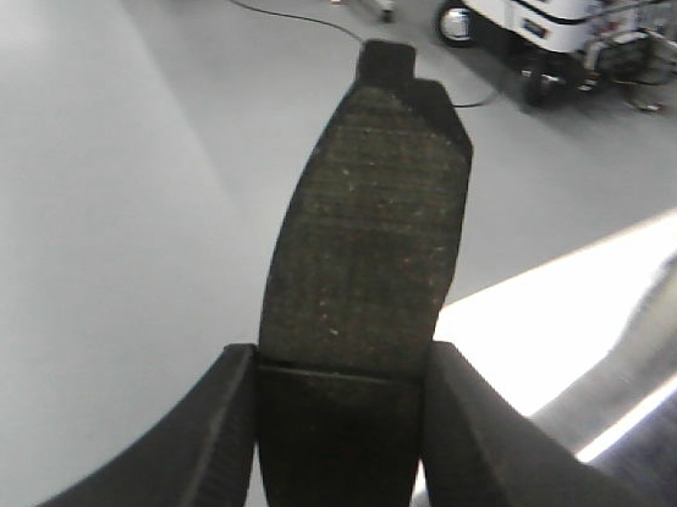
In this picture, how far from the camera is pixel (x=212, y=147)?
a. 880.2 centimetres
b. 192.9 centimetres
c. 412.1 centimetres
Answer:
b.
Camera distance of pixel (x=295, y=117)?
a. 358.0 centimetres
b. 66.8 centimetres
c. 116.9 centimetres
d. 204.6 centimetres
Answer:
d.
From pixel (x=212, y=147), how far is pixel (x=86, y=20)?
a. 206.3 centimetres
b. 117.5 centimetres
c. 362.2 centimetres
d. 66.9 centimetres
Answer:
b.
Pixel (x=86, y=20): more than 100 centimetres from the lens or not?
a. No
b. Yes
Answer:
b.
